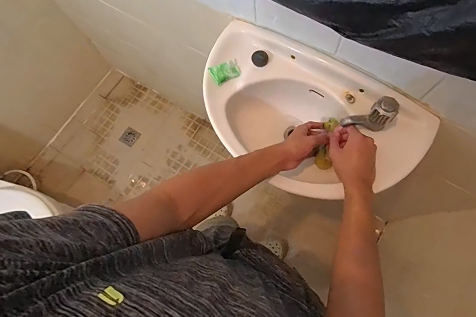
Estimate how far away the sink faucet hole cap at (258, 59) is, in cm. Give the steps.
Opposite edges: (251, 58), (268, 58)
Actual size ≈ 4.1 cm
Size in the image = 268 - 251 = 17 px
Focal length ≈ 290 px
Depth = focal length * actual size / size in the image = 290 * 4.1 / 17 = 69.9 cm
